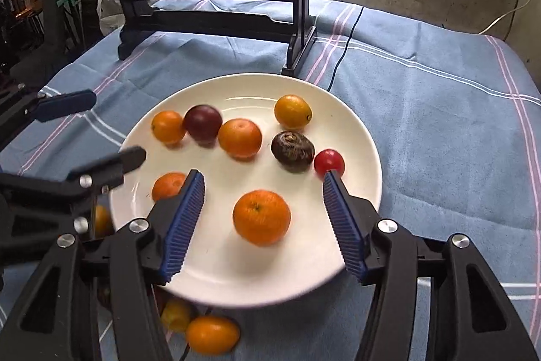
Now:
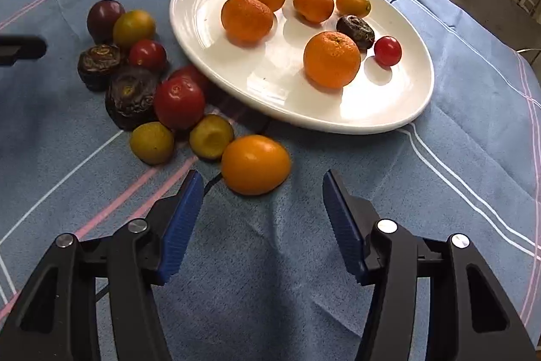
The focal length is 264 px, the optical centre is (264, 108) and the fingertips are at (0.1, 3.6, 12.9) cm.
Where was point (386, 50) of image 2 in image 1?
[326, 167]
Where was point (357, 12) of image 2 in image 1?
[293, 120]
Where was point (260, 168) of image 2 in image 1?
[211, 345]
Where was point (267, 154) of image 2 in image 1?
[216, 332]
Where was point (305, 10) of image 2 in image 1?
[232, 152]
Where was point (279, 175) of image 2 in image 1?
[230, 343]
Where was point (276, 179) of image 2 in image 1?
[228, 346]
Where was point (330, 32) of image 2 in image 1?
[254, 188]
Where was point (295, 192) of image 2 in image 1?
[250, 348]
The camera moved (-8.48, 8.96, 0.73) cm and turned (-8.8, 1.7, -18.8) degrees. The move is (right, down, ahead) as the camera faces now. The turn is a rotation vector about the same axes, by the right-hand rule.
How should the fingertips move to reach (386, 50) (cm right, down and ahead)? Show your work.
In image 1: (326, 167)
Lens distortion: too large to triangulate
Estimated depth ≈ 23.2 cm
Right of the camera ≈ 11.8 cm
Down from the camera ≈ -5.6 cm
From the fingertips = (right, down, depth) - fingertips = (11.8, -5.6, 23.2) - (0.1, 3.6, 12.9) = (11.7, -9.2, 10.3) cm
Between the fingers? no
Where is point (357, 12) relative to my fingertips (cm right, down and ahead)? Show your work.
In image 1: (293, 120)
Lens distortion: too large to triangulate
Estimated depth ≈ 26.4 cm
Right of the camera ≈ 10.2 cm
Down from the camera ≈ -10.6 cm
From the fingertips = (right, down, depth) - fingertips = (10.2, -10.6, 26.4) - (0.1, 3.6, 12.9) = (10.1, -14.2, 13.5) cm
Between the fingers? no
